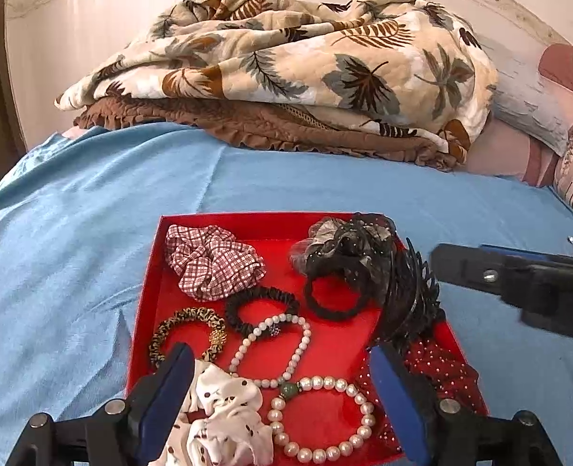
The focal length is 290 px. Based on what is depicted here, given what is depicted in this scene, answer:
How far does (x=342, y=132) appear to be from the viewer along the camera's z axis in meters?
0.504

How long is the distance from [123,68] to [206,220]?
48.8 centimetres

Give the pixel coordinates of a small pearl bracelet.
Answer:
(276, 350)

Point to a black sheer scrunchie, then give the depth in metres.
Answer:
[347,246], 0.239 metres

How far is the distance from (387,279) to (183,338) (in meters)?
0.173

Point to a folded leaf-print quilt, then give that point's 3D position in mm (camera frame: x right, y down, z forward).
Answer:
(295, 70), at (16, -273, 435)

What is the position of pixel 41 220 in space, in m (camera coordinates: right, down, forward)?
(-0.341, -0.031, 0.302)

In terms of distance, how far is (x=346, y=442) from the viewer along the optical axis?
14.8 cm

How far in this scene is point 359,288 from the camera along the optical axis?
23.3cm

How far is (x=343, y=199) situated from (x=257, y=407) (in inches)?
11.76

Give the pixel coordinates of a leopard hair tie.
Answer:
(186, 334)

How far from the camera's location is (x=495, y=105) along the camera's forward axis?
1.605 ft

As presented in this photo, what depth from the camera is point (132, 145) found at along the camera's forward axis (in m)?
0.453

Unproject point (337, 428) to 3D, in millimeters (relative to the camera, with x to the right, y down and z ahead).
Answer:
(34, 128, 160)

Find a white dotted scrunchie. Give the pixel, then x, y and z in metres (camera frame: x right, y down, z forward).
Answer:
(219, 426), at (-0.032, 0.091, 0.113)

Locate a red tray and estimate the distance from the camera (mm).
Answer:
(146, 284), 202 mm

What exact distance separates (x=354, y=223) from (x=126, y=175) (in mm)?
350

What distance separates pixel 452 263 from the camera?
4.84 inches

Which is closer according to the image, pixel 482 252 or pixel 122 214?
pixel 482 252

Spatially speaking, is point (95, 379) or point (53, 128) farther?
point (53, 128)

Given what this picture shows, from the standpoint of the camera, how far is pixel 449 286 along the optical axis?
0.284m

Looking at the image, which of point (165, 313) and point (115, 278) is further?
point (115, 278)

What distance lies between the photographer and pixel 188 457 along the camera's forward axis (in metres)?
0.101
